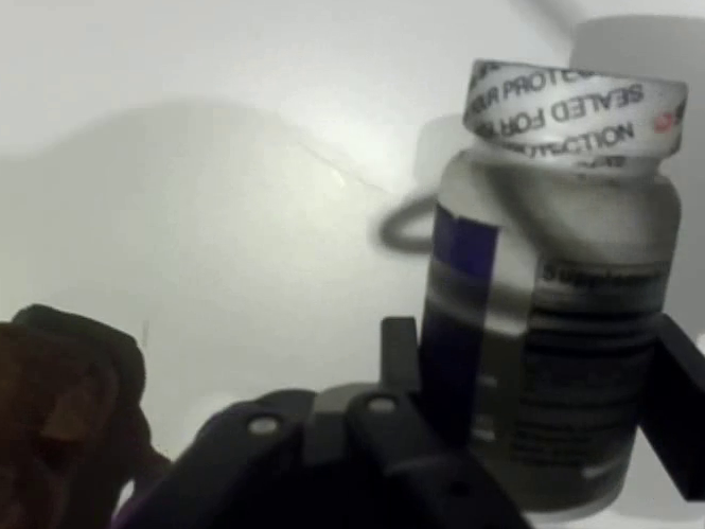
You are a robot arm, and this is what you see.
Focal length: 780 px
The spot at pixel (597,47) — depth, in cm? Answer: 20.1 centimeters
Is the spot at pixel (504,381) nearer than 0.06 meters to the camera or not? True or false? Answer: false
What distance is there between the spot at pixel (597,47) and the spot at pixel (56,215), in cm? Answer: 17.4 centimeters
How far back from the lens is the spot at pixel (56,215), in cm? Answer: 25.6 centimeters
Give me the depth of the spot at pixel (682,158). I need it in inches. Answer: 8.0 inches
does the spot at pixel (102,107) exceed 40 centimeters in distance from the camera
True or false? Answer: false
